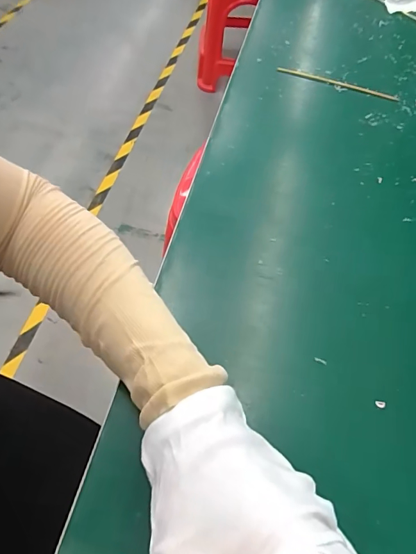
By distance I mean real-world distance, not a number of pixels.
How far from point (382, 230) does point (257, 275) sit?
125mm

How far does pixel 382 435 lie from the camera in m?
0.273

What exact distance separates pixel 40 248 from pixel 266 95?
0.310 m

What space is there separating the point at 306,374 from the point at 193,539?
0.133m

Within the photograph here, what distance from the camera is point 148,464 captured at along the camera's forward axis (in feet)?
0.712

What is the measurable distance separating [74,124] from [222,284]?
1599mm

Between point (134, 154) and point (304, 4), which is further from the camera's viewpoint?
point (134, 154)

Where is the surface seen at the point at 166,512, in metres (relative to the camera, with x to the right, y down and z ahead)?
(-0.019, 0.106, 0.200)

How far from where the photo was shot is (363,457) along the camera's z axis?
26.9 centimetres

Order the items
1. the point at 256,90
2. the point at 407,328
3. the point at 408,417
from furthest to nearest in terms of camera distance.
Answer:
the point at 256,90 > the point at 407,328 > the point at 408,417

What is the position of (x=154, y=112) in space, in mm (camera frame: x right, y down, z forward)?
(-221, -689, 1578)

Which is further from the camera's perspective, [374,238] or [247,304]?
[374,238]

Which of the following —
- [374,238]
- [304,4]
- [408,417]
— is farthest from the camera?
[304,4]

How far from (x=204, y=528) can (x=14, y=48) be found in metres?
2.131

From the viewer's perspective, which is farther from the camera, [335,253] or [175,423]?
[335,253]

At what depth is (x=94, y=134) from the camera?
5.312ft

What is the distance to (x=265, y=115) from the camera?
42.3cm

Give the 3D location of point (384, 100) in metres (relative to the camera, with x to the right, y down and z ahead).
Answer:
(0.208, -0.210, 0.443)

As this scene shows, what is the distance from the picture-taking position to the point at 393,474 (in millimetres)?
265

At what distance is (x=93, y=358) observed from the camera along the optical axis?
1.131 meters

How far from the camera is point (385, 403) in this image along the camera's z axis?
0.281 metres

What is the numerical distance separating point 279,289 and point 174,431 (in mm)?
148

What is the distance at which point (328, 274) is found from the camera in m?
0.327
